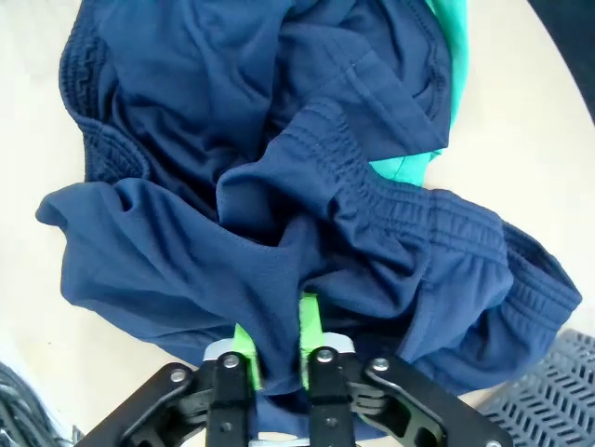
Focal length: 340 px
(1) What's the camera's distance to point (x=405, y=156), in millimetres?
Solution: 171
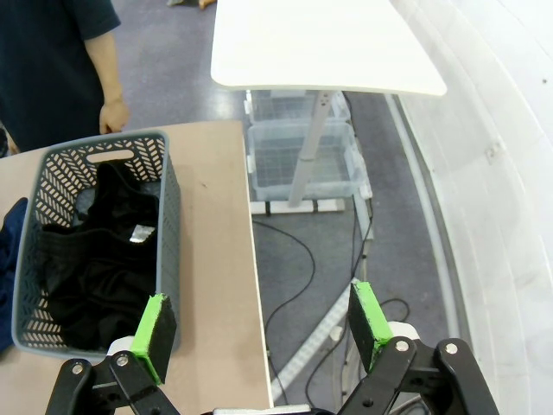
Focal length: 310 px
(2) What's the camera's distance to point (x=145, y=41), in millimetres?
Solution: 1973
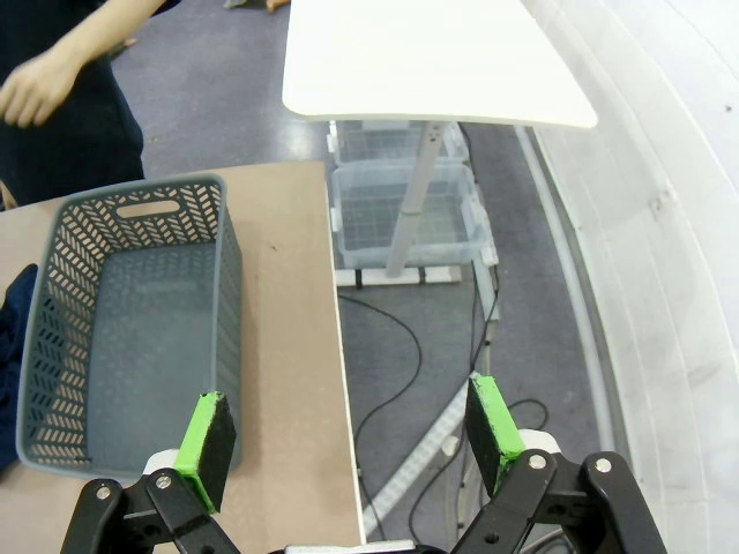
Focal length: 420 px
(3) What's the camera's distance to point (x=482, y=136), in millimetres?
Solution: 1817
